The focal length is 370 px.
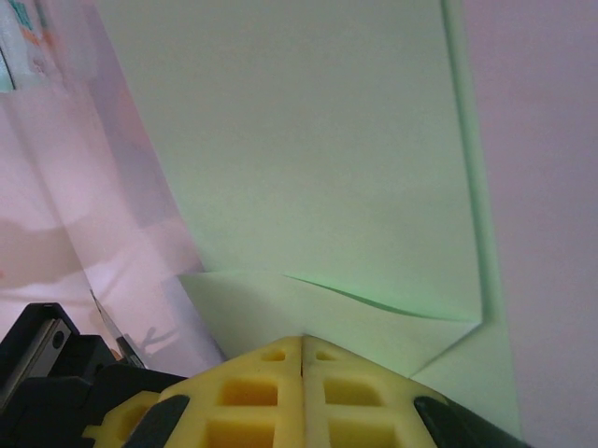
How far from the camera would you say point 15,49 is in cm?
32.4

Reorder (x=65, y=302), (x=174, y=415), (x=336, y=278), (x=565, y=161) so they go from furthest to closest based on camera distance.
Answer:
(x=65, y=302), (x=336, y=278), (x=174, y=415), (x=565, y=161)

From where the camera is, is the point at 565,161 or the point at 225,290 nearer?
the point at 565,161

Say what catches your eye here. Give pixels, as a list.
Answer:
- sheet [308,168]

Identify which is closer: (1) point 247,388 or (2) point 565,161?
(2) point 565,161

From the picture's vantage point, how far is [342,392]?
73mm

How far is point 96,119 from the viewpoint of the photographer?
0.181 m

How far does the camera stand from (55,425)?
100mm

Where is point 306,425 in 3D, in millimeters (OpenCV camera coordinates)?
(1, 31, 57)

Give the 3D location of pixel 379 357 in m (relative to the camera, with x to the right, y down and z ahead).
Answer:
(0.017, 0.027, 0.075)

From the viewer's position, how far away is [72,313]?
0.687 m

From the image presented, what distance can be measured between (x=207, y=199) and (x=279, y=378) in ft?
0.205

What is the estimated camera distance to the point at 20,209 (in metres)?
0.616

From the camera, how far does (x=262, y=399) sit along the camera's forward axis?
0.239 ft

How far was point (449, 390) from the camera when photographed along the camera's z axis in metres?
0.065

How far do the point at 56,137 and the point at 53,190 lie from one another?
0.273 m
